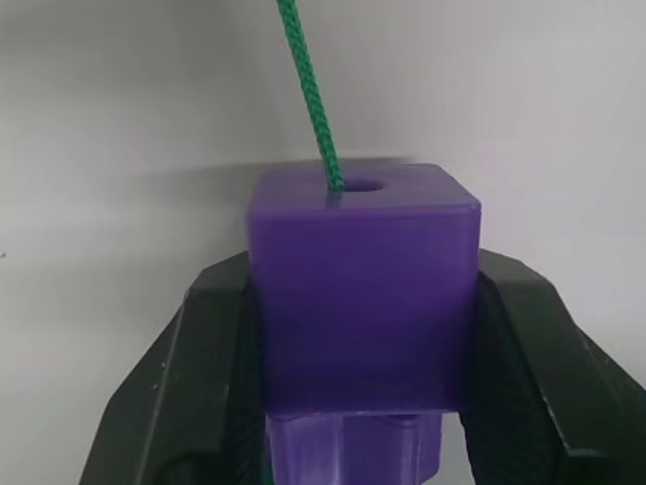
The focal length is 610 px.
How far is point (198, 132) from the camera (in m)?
0.103
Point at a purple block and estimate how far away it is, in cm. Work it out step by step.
Pixel: (364, 273)
Endpoints: (254, 290), (474, 287)
Size in pixels = sqrt((474 - 254)**2 + (290 - 287)**2) = 220 px
Real size ~ 2.8 cm
Distance from the camera = focal length * real size / size in pixels = 610 * 2.8 / 220 = 7.8 cm
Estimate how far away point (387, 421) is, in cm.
8.9
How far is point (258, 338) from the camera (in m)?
0.079
